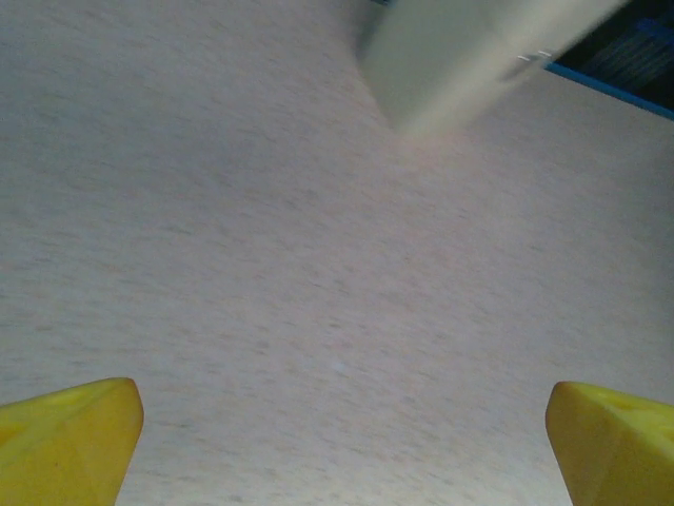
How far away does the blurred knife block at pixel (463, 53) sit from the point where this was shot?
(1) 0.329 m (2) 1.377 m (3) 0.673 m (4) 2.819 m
1
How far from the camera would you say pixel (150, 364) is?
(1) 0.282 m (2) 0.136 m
1
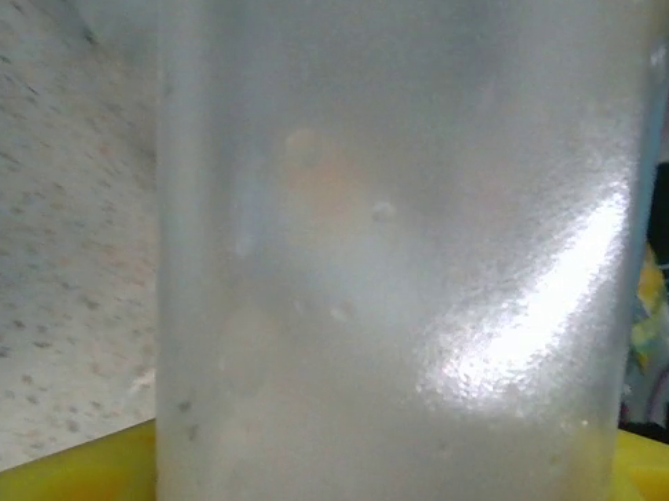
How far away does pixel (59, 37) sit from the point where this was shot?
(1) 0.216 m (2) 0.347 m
1
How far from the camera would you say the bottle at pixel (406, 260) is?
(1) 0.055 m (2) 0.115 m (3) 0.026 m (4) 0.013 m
1
